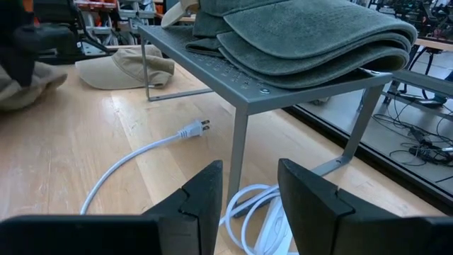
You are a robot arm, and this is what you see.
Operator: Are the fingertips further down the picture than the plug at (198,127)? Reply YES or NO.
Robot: YES.
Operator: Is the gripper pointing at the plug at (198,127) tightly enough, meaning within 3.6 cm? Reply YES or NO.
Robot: NO.
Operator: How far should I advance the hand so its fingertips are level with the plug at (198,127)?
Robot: 24.2 cm.
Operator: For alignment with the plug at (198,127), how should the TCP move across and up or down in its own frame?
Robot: 5.7 cm to the left, 6.7 cm down.
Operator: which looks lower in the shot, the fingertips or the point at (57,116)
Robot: The fingertips.
